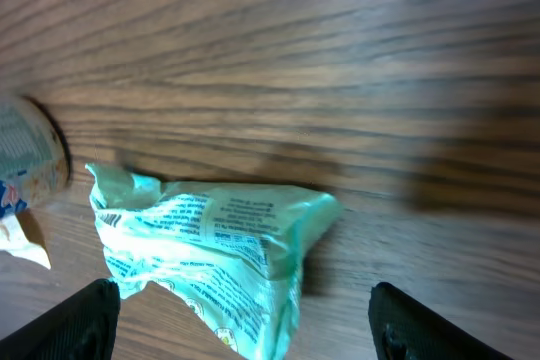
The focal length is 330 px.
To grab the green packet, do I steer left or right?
Left
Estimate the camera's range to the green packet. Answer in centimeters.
About 11.9 cm
